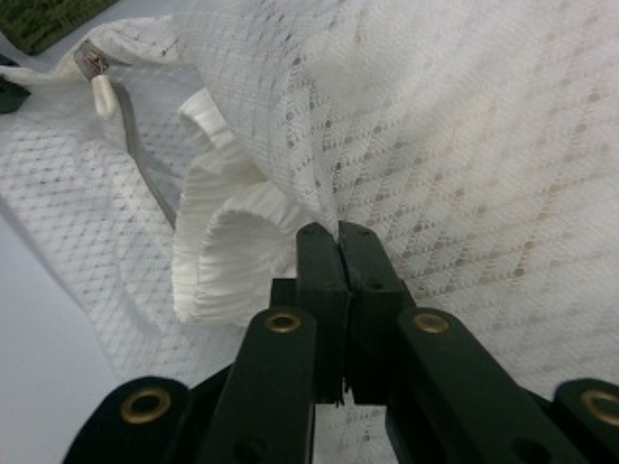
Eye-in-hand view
the spot at pixel (403, 408) distance from lens (cm) = 7.4
more distant of the spot at pixel (358, 290) / the spot at pixel (105, 321) = spot at pixel (105, 321)
the spot at pixel (376, 312) distance from lens (cm) = 7.9
the spot at pixel (360, 289) depth from viewpoint (cm) = 7.9
the spot at pixel (95, 256) camera distance (cm) = 21.4
spatial distance the spot at pixel (314, 300) to the spot at pixel (105, 321) (cm) = 16.5
the spot at pixel (314, 300) depth (from camera) (cm) = 8.0
the spot at pixel (376, 312) to the spot at pixel (358, 290) dist (cm) = 0.5
